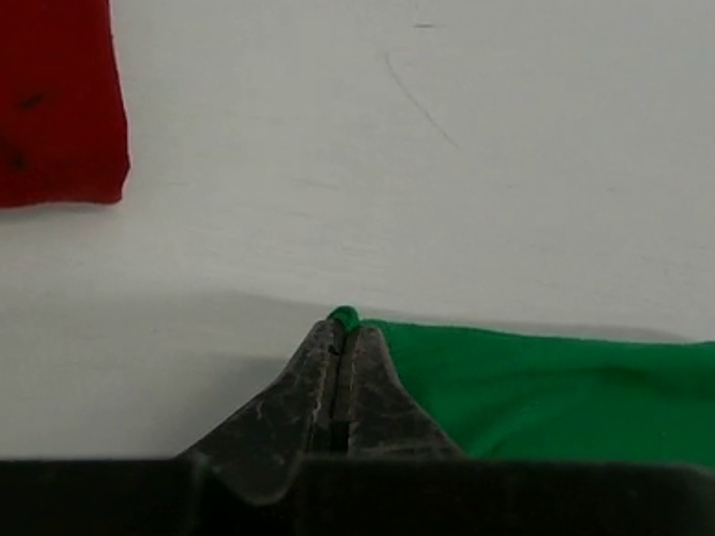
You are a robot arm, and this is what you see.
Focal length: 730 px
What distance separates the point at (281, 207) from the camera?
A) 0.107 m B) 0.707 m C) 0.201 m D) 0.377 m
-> C
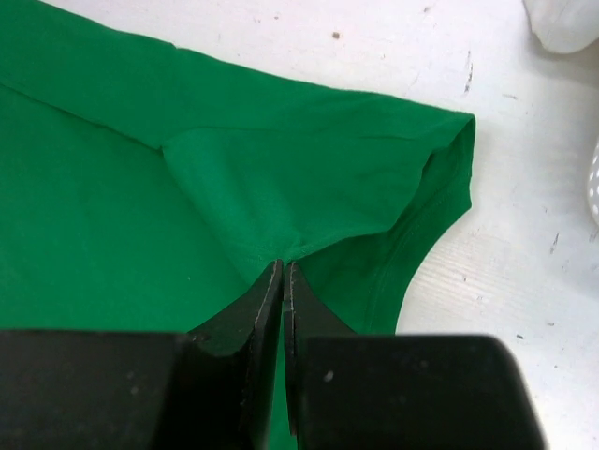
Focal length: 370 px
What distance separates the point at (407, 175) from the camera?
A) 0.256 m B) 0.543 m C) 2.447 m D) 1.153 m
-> A
